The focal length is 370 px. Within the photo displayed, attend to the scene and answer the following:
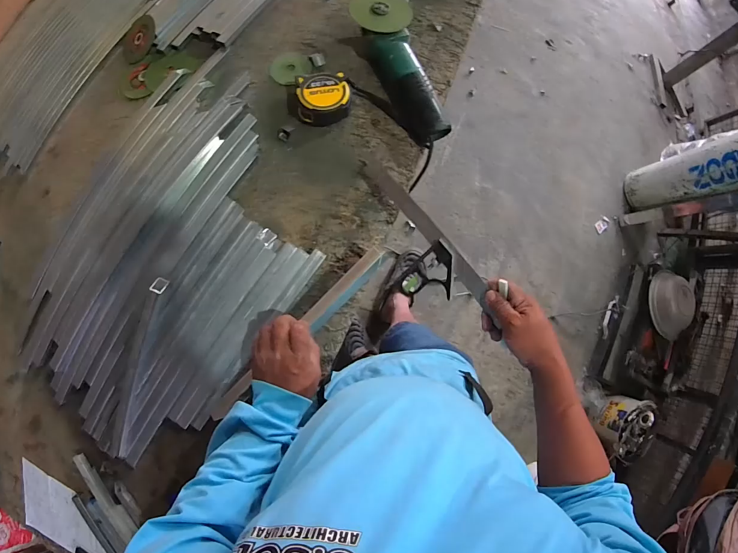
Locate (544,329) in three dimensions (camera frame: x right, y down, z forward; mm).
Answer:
(216, 62, 416)

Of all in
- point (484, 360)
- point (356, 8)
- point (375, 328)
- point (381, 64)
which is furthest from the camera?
point (484, 360)

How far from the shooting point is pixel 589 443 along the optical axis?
0.362m

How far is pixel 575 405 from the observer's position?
387 millimetres

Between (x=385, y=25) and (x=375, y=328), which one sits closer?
(x=385, y=25)

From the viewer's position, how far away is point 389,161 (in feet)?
1.849

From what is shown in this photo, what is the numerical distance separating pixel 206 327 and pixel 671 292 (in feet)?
5.257

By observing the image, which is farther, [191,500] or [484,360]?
[484,360]

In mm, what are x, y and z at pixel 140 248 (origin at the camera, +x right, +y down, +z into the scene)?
(-344, -46, 485)

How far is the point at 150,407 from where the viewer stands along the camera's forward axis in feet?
1.600

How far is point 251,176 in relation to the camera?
0.543 m

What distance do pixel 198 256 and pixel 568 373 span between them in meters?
0.535

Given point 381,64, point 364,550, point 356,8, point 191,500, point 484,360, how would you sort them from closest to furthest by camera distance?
1. point 364,550
2. point 191,500
3. point 356,8
4. point 381,64
5. point 484,360

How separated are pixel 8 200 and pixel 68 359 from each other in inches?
14.61

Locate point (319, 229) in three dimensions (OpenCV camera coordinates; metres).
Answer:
(-0.074, -0.071, 0.558)

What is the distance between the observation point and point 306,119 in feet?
1.753

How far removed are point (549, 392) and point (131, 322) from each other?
0.601 meters

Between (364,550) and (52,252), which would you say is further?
(52,252)

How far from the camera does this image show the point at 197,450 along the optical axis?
1.643 ft

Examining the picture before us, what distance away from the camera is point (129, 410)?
0.481 m

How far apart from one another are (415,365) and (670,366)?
1.463 meters

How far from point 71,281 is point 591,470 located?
80.4cm

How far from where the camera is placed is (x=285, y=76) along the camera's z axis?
1.831 feet
